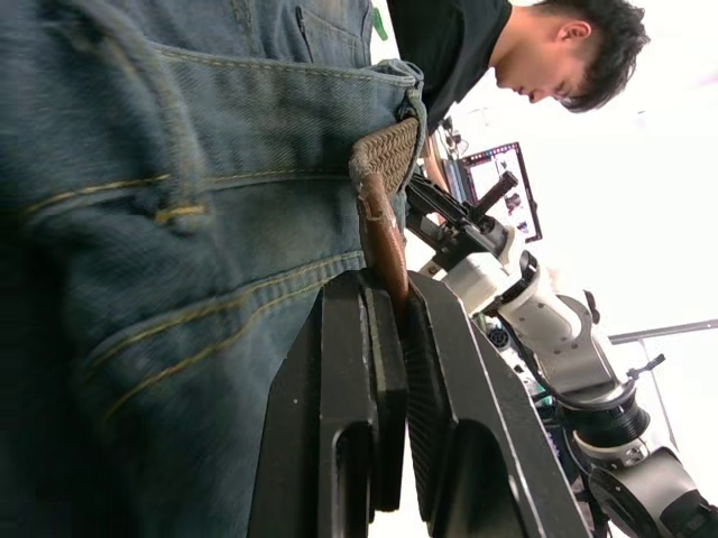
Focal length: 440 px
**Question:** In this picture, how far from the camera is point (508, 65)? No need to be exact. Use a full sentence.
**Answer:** Point (508, 65) has a depth from the camera of 0.94m.

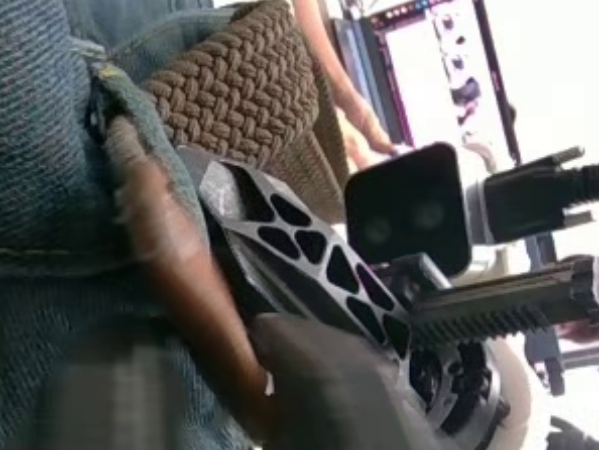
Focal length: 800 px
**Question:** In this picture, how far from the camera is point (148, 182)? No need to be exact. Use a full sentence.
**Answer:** Point (148, 182) has a depth from the camera of 0.10m.

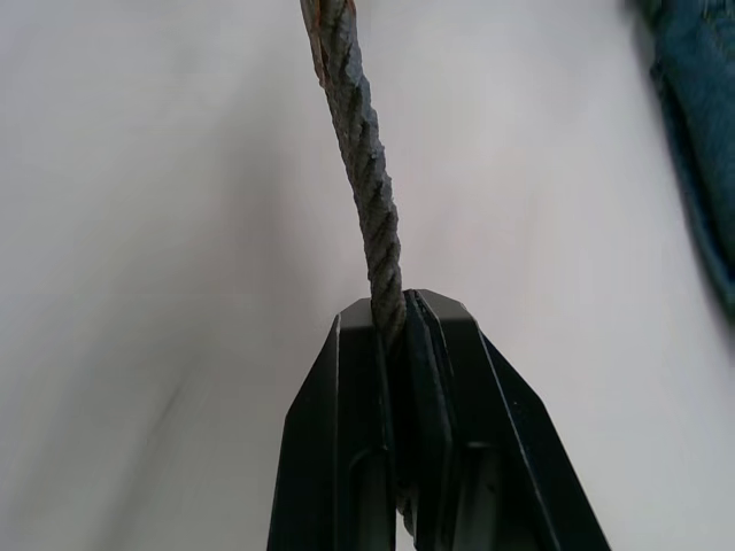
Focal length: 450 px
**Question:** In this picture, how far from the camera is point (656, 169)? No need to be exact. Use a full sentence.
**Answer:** Point (656, 169) has a depth from the camera of 0.18m.

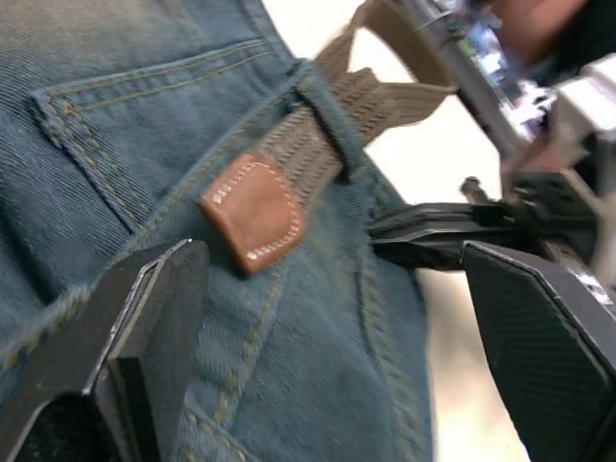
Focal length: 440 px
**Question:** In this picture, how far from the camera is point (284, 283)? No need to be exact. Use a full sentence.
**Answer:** Point (284, 283) has a depth from the camera of 0.14m.

